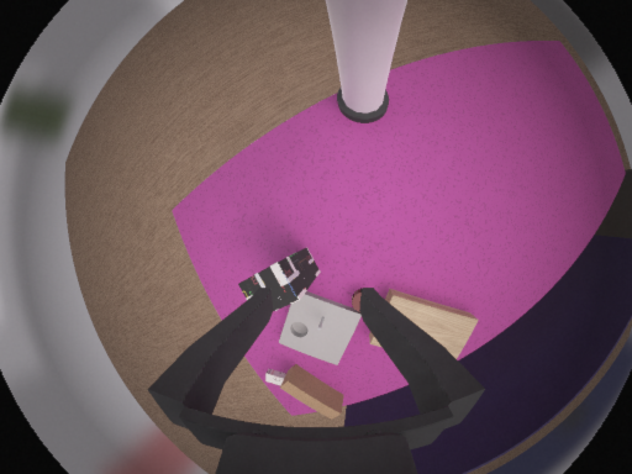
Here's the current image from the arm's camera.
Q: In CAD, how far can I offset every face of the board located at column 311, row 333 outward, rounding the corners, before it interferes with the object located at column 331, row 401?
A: 45 millimetres
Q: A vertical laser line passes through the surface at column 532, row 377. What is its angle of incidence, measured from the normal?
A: 90°
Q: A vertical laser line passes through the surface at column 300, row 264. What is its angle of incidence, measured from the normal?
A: 90°
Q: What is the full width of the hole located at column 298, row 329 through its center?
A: 32 millimetres
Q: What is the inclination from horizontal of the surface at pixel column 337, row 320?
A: 0°
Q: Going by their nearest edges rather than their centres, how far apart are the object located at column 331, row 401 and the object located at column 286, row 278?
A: 168 millimetres
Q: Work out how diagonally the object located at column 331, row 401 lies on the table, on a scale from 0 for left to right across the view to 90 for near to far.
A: 38°
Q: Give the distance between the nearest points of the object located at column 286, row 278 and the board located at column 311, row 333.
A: 7 millimetres
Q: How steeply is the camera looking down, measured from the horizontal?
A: 79°
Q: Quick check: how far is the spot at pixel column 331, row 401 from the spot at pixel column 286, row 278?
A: 301 millimetres
